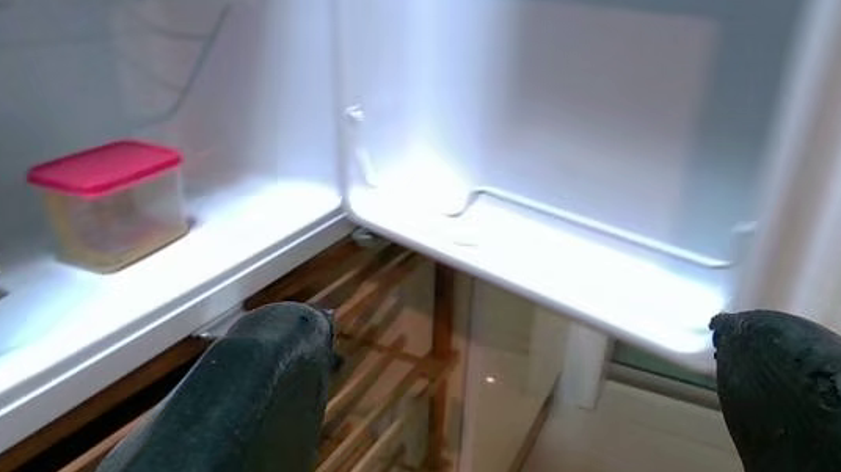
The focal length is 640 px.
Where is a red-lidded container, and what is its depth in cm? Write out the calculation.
Pixel: (109, 201)
Edge pixels: (51, 226), (183, 184)
Size in the image = sqrt((183 - 51)**2 + (226 - 184)**2) = 139 px
True size ~ 9.2 cm
Depth = focal length * true size / size in the image = 640 * 9.2 / 139 = 42.4 cm
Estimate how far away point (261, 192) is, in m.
0.543
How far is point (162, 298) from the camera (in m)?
0.400
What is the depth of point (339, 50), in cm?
50.4
